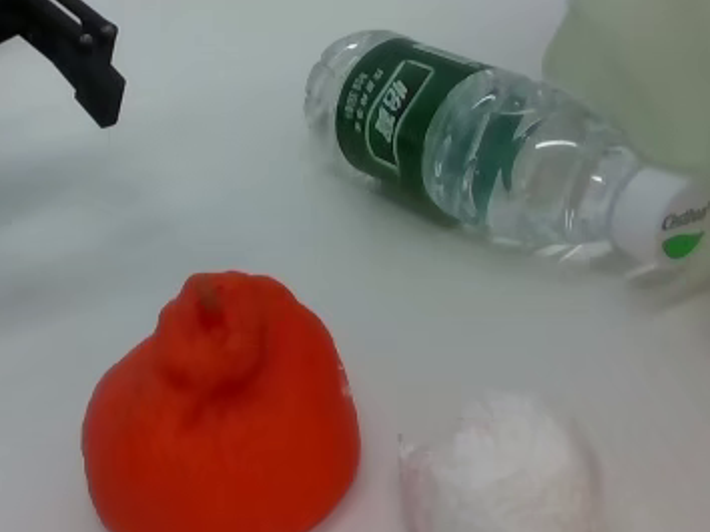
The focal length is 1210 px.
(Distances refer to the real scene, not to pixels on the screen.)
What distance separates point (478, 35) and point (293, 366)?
33.6 centimetres

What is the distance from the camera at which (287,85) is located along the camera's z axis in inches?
24.60

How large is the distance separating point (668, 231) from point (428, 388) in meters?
0.094

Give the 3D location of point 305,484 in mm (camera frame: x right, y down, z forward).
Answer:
(-14, 62, 350)

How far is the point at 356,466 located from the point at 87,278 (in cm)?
17.3

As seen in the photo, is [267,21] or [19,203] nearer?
[19,203]

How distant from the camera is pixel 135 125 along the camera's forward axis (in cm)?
61.3

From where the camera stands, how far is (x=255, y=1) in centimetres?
73.5

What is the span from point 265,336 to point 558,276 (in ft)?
0.469

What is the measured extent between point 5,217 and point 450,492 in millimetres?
302

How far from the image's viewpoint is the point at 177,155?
0.578 meters

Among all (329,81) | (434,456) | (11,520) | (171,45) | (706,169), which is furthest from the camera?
(171,45)

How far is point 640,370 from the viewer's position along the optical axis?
403 millimetres

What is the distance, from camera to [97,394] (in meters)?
0.368

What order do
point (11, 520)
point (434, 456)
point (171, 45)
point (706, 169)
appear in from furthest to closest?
point (171, 45) > point (706, 169) > point (11, 520) > point (434, 456)

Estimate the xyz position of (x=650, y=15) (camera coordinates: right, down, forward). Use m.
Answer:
(0.131, -0.112, 0.547)

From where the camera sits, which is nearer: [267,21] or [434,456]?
[434,456]

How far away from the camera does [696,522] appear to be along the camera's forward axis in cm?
34.6

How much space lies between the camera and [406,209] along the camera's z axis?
506 millimetres

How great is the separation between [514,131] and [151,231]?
169mm

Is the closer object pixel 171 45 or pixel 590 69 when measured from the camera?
pixel 590 69

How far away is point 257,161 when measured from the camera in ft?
1.837

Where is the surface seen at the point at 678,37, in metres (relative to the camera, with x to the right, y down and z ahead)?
(0.144, -0.103, 0.550)
